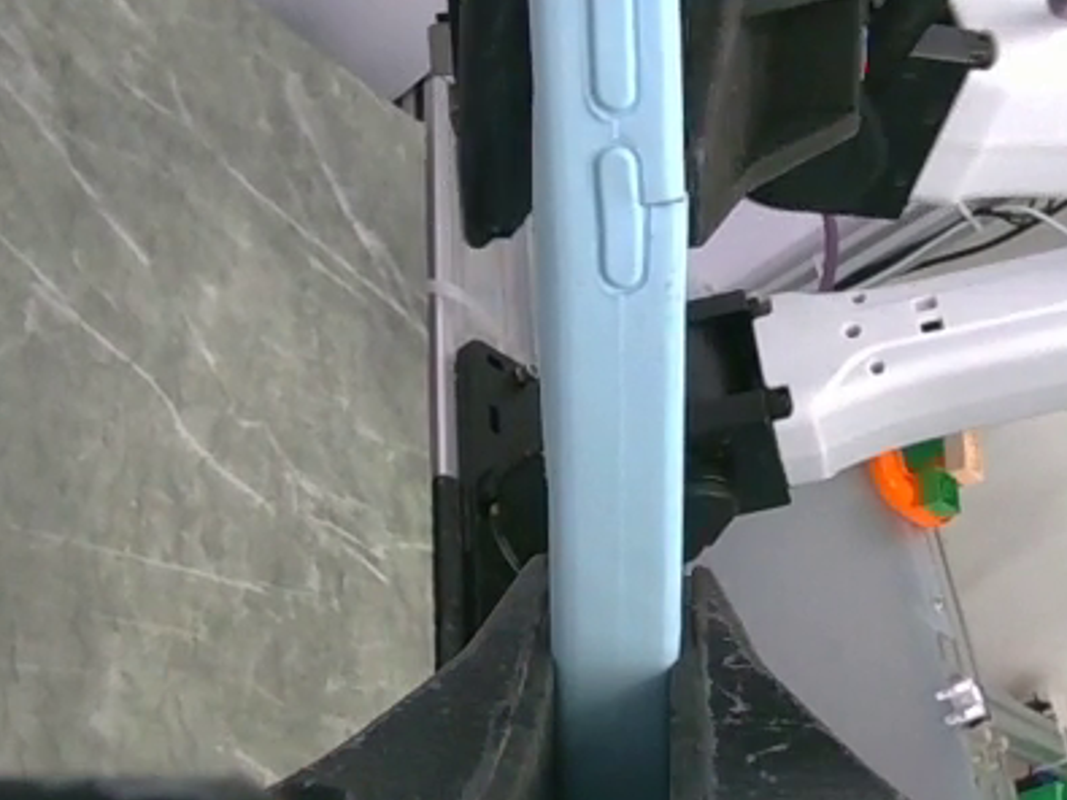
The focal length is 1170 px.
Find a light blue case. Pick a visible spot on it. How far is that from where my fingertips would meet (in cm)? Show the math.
Where the fingertips would meet: pixel (635, 585), depth ≈ 14.9 cm
Light blue case: pixel (617, 50), depth ≈ 9.2 cm
Ahead = object depth - fingertip depth = 9.2 - 14.9 = -5.7 cm
Right of the fingertips ≈ 0.1 cm
Down from the fingertips ≈ -4.9 cm
Total distance = √(ahead² + right² + down²) = √((-5.7)² + 0.1² + (-4.9)²) = 7.5 cm
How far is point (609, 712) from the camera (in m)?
0.104
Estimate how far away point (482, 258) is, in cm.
61.8
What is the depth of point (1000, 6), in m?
0.335
